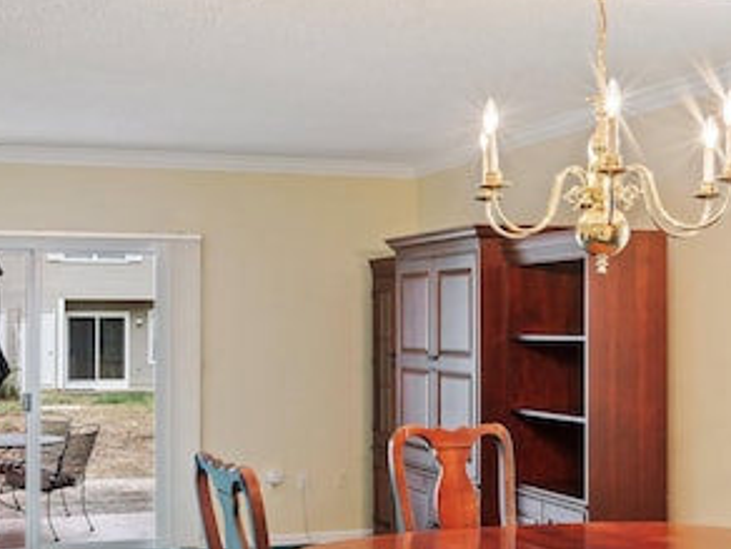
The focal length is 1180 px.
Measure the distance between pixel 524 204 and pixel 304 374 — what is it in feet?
6.21

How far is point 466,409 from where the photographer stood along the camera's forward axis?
18.8ft

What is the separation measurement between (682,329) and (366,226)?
111 inches

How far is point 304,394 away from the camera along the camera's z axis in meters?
7.37

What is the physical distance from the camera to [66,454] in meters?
7.06

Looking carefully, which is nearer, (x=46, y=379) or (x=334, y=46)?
(x=334, y=46)

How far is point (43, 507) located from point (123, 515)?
60 centimetres

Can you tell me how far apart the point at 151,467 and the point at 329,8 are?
4.28 m

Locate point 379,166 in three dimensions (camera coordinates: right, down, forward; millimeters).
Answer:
(79, -673, 7554)

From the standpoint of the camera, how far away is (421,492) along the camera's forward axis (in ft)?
20.9

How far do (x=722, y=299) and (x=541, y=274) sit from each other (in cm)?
105

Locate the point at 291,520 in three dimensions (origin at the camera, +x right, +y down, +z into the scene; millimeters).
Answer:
(-460, 1532, 7272)

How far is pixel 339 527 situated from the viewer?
24.3 feet

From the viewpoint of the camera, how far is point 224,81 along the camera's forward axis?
5.08 m

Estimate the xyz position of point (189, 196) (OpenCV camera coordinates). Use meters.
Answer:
(-1.08, -0.47, 7.17)

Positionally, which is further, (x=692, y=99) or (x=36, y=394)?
(x=36, y=394)

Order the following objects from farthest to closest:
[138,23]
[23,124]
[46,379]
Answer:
[46,379] > [23,124] > [138,23]

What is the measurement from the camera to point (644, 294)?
5138 millimetres

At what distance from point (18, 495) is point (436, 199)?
3.15m

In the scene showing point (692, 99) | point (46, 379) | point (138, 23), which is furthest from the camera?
point (46, 379)

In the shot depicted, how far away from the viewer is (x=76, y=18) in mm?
4053

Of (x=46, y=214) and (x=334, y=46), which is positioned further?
(x=46, y=214)

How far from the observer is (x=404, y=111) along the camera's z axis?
5814 millimetres
